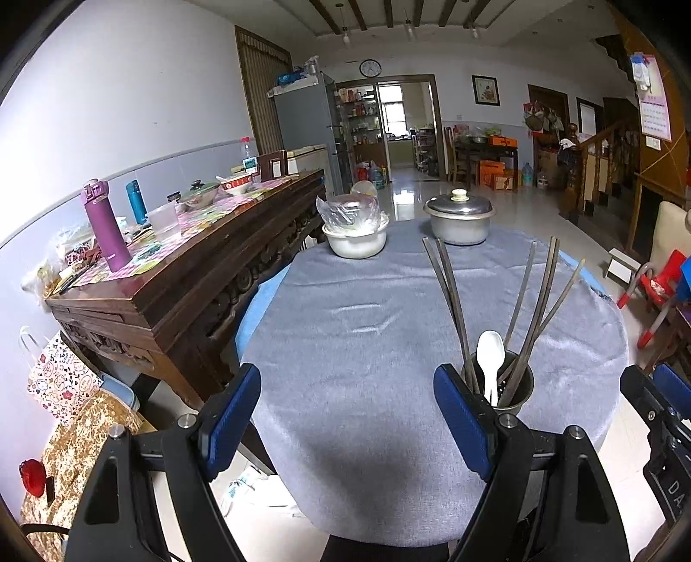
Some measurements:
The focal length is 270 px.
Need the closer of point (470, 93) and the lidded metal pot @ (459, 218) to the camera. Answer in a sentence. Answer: From the camera's viewpoint, the closer of point (470, 93) and the lidded metal pot @ (459, 218) is the lidded metal pot @ (459, 218).
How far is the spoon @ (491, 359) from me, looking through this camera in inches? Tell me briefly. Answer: From the lens, the spoon @ (491, 359) is about 9 in away.
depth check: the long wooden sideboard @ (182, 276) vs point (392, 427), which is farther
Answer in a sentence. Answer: Depth comparison of the long wooden sideboard @ (182, 276) and point (392, 427): the farther is the long wooden sideboard @ (182, 276).
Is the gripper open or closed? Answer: The gripper is open.
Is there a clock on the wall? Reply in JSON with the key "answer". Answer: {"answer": "yes"}
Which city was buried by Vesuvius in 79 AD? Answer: Pompeii was buried by the eruption of Vesuvius in 79 AD.
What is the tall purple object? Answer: It is a bottle.
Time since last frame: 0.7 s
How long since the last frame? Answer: 0.7 s
